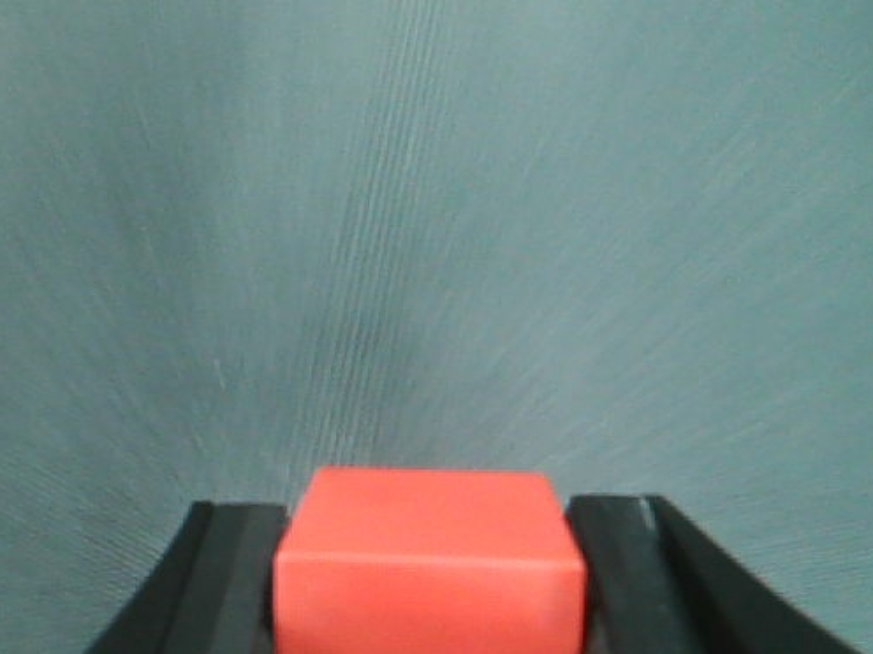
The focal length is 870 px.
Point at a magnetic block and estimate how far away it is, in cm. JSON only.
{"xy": [430, 588], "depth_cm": 9.2}
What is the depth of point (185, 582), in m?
0.092
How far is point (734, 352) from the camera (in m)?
0.242
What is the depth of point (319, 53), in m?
0.235
